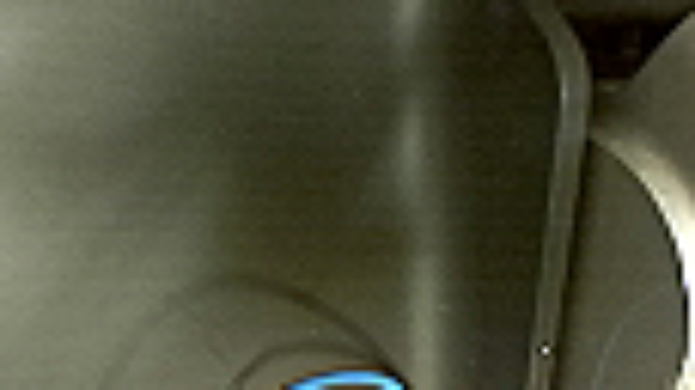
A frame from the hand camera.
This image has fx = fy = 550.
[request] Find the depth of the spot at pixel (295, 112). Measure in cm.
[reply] 17.4
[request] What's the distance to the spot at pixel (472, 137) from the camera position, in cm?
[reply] 17.5
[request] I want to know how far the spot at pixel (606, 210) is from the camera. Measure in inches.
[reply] 6.4
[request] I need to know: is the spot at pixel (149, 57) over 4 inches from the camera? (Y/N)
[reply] Y
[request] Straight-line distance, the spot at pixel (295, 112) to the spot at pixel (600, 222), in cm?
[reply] 10.2
